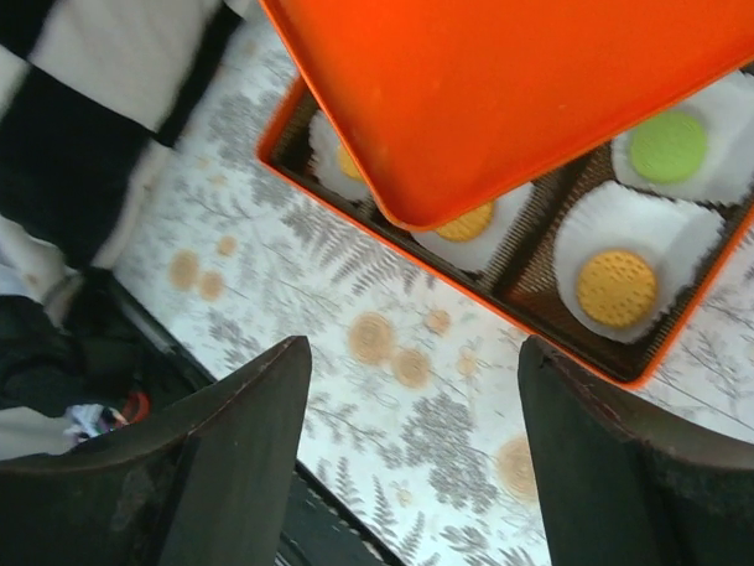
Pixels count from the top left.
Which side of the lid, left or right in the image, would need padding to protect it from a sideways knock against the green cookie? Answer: Right.
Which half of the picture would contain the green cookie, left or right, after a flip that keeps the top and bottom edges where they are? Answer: Left.
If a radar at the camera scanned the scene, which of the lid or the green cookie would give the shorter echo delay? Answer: The lid.
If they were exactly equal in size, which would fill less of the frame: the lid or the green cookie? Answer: The green cookie.
